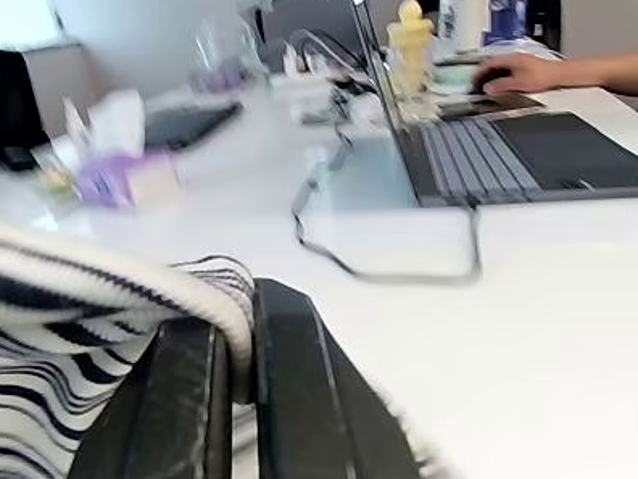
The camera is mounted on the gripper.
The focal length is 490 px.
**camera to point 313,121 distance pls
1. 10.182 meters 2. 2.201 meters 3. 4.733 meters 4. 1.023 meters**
4

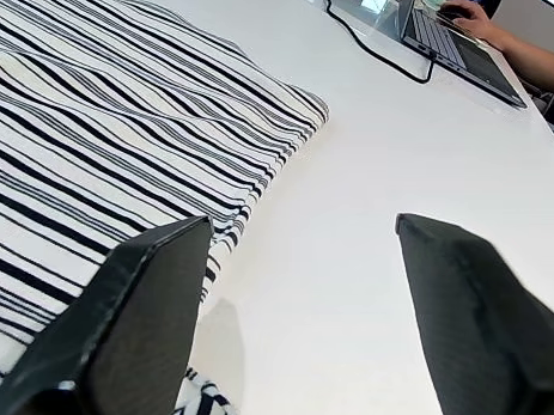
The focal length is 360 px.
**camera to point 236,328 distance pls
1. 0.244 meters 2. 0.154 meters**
2

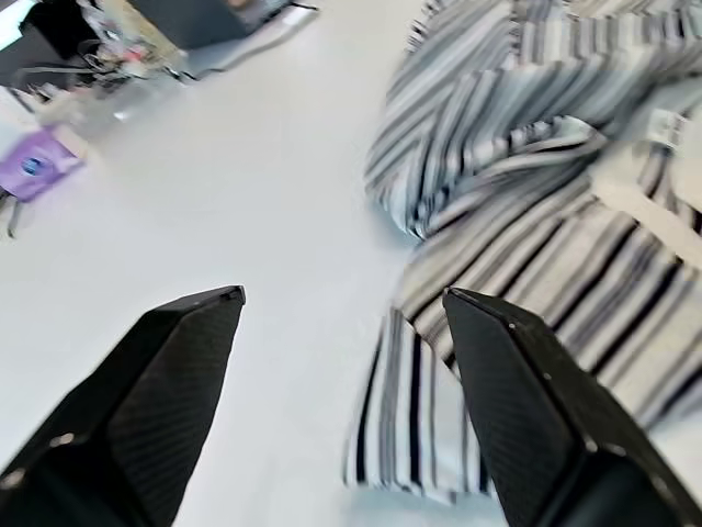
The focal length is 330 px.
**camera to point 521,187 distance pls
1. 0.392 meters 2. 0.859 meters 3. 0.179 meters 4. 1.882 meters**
3

